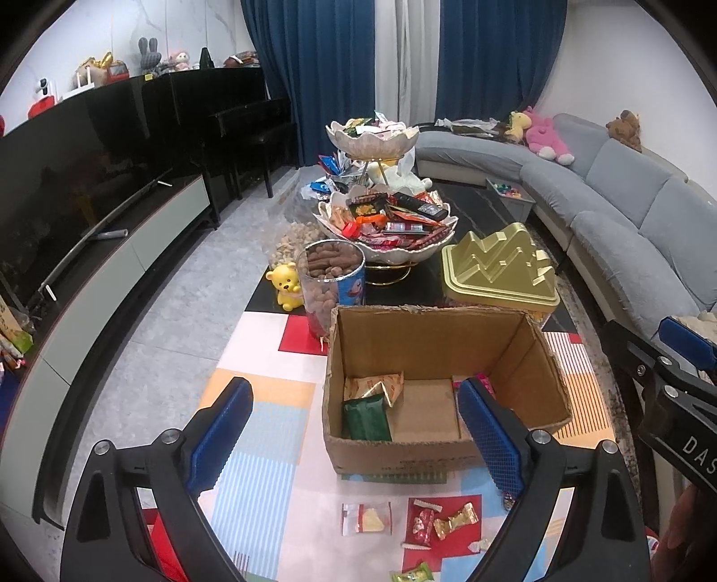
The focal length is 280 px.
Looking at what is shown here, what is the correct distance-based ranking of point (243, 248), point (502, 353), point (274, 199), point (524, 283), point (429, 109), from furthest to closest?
point (429, 109), point (243, 248), point (274, 199), point (524, 283), point (502, 353)

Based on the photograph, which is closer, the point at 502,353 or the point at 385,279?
the point at 502,353

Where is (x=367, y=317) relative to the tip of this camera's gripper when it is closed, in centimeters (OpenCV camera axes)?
(1.3, -2.1, 16.6)

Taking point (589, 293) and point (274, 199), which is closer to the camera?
point (274, 199)

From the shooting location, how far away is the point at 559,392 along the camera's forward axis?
21.2 centimetres

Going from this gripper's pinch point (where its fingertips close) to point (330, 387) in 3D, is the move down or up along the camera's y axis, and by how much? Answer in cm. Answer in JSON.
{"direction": "down", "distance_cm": 3.9}

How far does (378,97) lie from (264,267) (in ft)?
6.132

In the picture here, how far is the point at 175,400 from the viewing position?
776 millimetres

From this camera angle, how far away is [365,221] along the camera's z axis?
49.9cm

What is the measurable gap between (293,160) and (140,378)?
91.19 inches

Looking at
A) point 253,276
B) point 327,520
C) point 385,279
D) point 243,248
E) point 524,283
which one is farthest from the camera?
point 243,248

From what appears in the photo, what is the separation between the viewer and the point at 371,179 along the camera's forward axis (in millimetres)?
820

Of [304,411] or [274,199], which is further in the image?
[274,199]

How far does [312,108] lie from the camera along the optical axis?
79.28 inches

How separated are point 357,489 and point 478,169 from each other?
1.909 metres

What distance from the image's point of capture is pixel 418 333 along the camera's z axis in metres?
0.311

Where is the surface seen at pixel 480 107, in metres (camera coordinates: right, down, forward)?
(1.145, -1.811, 1.857)

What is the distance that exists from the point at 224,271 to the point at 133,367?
0.656 meters

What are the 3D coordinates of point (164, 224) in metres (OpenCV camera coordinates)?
(-0.953, -0.398, 1.097)

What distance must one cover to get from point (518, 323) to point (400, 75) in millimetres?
2478

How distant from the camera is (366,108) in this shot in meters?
1.987

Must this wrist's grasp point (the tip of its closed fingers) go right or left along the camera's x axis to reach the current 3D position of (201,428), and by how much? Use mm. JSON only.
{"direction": "left", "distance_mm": 48}

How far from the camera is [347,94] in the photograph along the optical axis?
1911 mm

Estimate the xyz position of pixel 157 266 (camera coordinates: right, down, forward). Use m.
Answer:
(-0.976, -0.189, 1.097)

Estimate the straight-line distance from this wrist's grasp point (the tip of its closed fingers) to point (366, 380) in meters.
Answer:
0.226

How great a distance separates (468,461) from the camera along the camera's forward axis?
0.807 ft

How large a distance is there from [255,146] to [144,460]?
2052 millimetres
